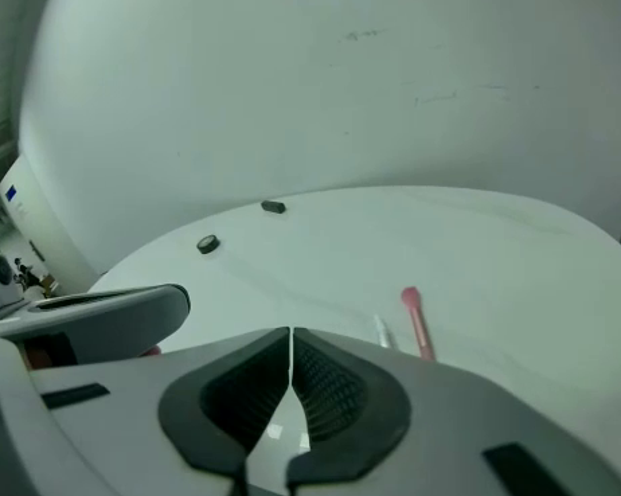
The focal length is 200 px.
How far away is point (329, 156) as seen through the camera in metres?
0.450

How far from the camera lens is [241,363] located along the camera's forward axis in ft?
0.235

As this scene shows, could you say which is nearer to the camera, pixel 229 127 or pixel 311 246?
pixel 311 246

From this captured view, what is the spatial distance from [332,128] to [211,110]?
0.324 metres

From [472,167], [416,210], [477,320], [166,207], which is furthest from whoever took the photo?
[166,207]

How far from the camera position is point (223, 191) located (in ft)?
1.904

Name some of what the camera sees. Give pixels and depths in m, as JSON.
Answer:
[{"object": "pink stick", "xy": [417, 320], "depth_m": 0.184}]

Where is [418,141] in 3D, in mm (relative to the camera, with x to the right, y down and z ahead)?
(239, -226, 382)

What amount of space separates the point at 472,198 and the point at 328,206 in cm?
28.6

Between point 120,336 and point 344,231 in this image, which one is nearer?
point 120,336

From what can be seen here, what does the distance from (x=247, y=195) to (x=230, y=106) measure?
0.821 ft

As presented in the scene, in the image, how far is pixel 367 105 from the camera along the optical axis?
362 mm

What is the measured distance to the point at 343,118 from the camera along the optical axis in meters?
0.390

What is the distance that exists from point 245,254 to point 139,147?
0.643 m

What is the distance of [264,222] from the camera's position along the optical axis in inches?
17.98

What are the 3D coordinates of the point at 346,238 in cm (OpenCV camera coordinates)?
(5.8, -1.5, 33.0)

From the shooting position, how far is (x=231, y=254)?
1.258ft

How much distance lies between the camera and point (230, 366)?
0.223 feet
